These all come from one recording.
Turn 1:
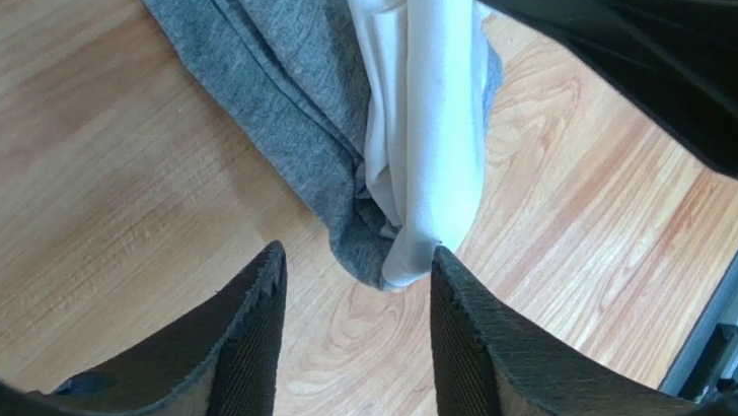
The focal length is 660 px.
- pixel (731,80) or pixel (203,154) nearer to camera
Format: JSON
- {"estimate": "pixel (731,80)"}
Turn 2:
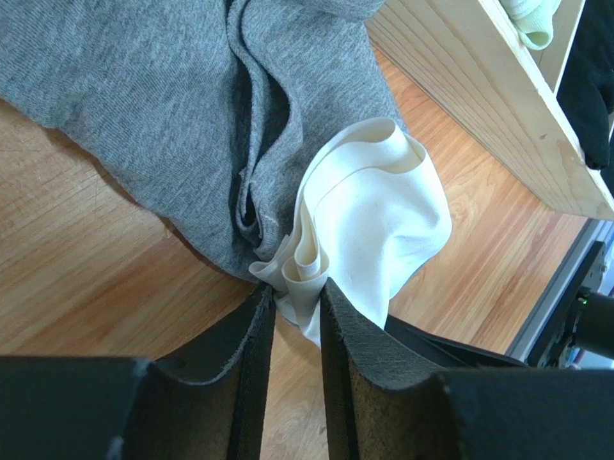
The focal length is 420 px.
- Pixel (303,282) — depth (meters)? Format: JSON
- {"estimate_m": 0.130}
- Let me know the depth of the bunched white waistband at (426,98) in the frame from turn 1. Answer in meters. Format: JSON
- {"estimate_m": 0.148}
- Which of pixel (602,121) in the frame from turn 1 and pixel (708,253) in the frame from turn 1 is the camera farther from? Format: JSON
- {"estimate": "pixel (708,253) in the frame from turn 1"}
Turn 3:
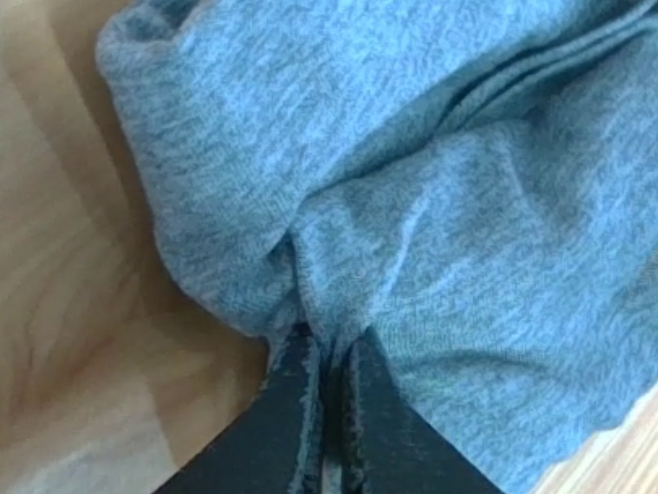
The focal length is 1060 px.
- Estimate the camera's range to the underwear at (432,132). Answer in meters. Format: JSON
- {"estimate_m": 0.148}
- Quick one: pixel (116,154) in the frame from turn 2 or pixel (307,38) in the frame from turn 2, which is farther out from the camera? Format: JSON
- {"estimate": "pixel (307,38) in the frame from turn 2"}
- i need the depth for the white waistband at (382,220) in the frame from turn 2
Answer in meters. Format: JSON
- {"estimate_m": 0.148}
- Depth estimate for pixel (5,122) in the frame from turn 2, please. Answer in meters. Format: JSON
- {"estimate_m": 0.089}
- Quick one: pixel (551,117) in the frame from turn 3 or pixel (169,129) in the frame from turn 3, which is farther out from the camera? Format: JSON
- {"estimate": "pixel (551,117) in the frame from turn 3"}
